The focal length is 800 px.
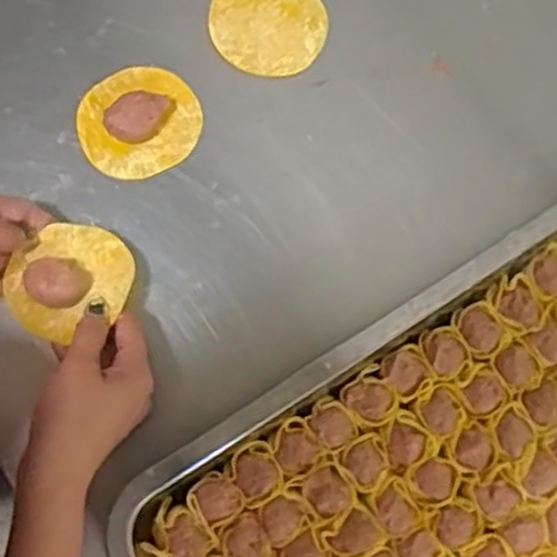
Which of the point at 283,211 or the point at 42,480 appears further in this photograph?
the point at 283,211

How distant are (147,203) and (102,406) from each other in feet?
0.511

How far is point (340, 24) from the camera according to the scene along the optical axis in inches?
22.94

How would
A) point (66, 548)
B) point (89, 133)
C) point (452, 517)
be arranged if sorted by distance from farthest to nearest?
1. point (89, 133)
2. point (452, 517)
3. point (66, 548)

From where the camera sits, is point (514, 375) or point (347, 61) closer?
point (514, 375)

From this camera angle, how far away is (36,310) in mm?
505

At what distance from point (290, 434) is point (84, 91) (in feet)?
0.904

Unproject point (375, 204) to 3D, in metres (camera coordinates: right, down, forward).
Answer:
(0.068, -0.052, 0.566)

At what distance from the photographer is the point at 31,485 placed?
0.425m

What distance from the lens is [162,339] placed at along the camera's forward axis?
53.5 centimetres

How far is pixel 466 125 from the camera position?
57.6cm

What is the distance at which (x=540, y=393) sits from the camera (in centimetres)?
51.7

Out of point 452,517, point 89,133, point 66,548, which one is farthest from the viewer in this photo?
point 89,133

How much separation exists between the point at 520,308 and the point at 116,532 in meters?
0.285

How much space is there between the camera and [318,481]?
0.492 metres

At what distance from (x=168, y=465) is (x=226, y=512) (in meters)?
0.046

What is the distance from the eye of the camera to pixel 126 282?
511 mm

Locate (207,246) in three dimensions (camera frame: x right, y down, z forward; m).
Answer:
(-0.049, -0.022, 0.547)

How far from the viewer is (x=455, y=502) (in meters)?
0.501

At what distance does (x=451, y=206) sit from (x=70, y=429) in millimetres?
303

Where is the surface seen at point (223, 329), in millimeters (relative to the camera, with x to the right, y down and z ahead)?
(-37, 34, 545)

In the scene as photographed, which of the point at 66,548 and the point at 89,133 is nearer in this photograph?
the point at 66,548

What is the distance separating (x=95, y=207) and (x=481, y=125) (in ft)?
0.914
